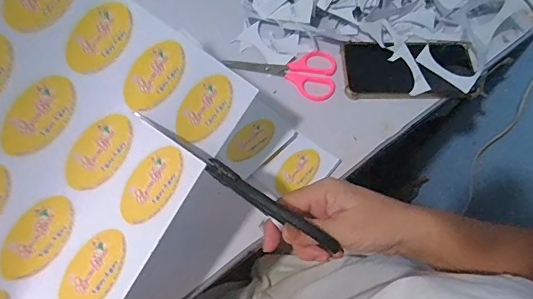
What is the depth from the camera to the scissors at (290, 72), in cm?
52.0
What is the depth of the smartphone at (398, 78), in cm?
52.3
